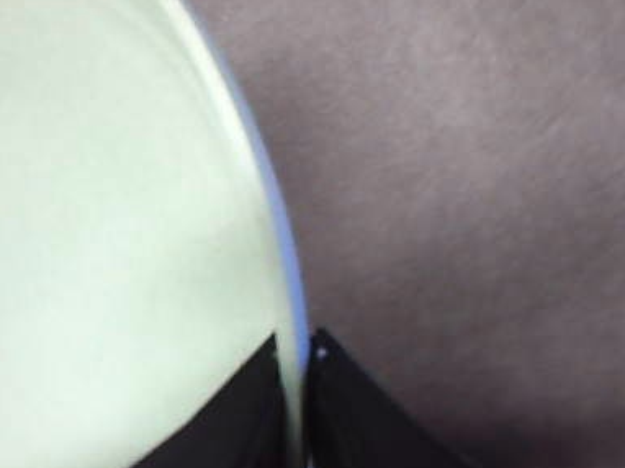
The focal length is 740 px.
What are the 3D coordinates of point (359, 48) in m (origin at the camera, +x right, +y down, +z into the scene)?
(0.021, -0.084, 0.333)

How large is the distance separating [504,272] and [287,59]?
0.502 feet

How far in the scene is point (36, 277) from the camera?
175 mm

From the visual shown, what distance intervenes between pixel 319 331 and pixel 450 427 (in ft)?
0.600

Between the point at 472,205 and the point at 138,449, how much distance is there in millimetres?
177

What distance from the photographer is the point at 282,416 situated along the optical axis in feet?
0.372

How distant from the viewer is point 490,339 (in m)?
0.287

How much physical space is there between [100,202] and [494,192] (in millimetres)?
174

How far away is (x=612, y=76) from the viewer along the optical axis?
0.856ft

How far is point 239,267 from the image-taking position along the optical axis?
0.136 m

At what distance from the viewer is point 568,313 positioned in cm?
26.8

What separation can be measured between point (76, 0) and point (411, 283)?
0.200 m

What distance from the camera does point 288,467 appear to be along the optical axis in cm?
11.5

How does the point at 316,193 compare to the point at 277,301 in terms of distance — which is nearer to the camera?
the point at 277,301

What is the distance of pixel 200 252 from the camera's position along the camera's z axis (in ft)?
0.465

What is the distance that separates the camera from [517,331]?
280 mm

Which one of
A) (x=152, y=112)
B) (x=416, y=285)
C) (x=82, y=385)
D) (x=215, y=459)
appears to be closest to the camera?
(x=215, y=459)

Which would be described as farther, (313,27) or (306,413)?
(313,27)

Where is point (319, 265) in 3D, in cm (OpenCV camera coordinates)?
(0.3, 1.5, 34.3)

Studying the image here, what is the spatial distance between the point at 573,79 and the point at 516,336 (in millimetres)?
97

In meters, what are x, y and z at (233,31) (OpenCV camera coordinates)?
(-0.042, -0.107, 0.388)

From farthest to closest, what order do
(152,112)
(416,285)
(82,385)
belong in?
1. (416,285)
2. (82,385)
3. (152,112)
